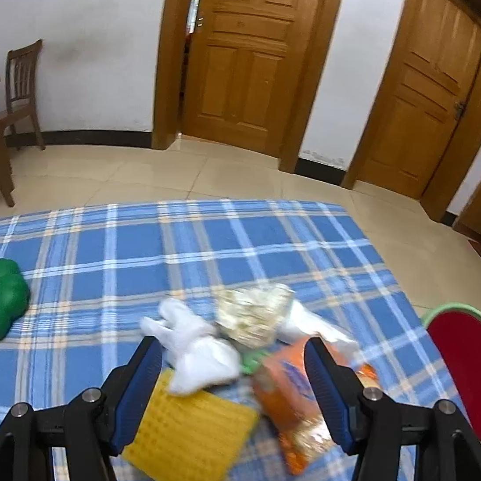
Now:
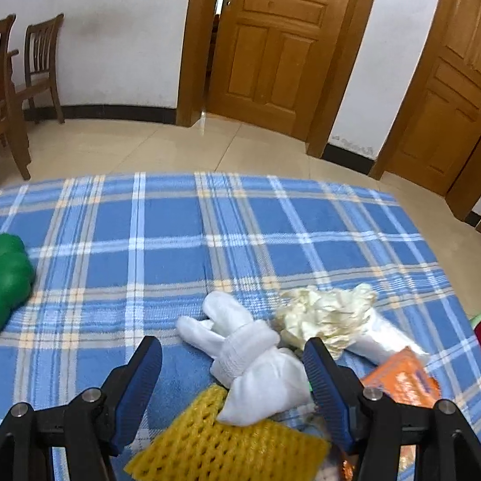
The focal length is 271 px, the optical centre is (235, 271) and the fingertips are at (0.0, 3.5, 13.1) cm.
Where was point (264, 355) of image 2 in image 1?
[199, 341]
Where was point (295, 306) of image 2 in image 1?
[223, 304]
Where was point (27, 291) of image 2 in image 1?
[24, 305]
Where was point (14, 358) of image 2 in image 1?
[15, 358]
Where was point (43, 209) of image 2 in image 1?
[32, 238]
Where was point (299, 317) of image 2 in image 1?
[226, 312]
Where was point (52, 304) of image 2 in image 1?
[45, 315]
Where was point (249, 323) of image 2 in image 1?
[188, 318]
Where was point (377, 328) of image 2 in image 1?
[303, 320]
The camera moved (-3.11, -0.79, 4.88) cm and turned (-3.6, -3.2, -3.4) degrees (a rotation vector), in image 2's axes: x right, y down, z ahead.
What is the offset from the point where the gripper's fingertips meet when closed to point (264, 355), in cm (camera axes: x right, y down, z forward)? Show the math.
In image 1: (199, 341)
Lens distortion: small
Without the rotation = (199, 341) rotated by (3.6, 3.2, 3.4) degrees = (211, 321)
Parallax in x = 211 - 264 = -53 px
Pixels from centre = 211 - 235 = -24 px
Depth = (focal length * move right - pixels from centre * move ahead) / parallax = (271 * (-3.11) - (-24) * 4.88) / (-53) = (-842.81 - (-117.12)) / (-53) = -725.69 / (-53) = 13.7 cm
Right of the camera ~ 1.5 cm
Down from the camera ~ 4.4 cm
Offset = (right, down, depth) - fingertips = (1.5, 4.4, 13.7) - (0.0, 3.5, 13.1) = (1.5, 0.9, 0.6) cm
Between the fingers? maybe
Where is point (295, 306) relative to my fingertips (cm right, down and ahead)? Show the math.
In image 1: (223, 304)
Lens distortion: small
Without the rotation = (223, 304) rotated by (3.6, 3.2, 3.4) degrees = (237, 286)
Parallax in x = 237 - 295 = -58 px
Pixels from centre = 237 - 235 = 2 px
Depth = (focal length * move right - pixels from centre * move ahead) / parallax = (271 * (-3.11) - 2 * 4.88) / (-58) = (-842.81 - 9.76) / (-58) = -852.57 / (-58) = 14.7 cm
Right of the camera = (x - centre x) * depth / focal length = (295 - 235) * 14.7 / 271 = 3.3 cm
Down from the camera = (y - centre y) * depth / focal length = (306 - 271) * 14.7 / 271 = 1.9 cm
Offset = (right, down, depth) - fingertips = (3.3, 1.9, 14.7) - (0.0, 3.5, 13.1) = (3.3, -1.6, 1.6) cm
Between the fingers? no
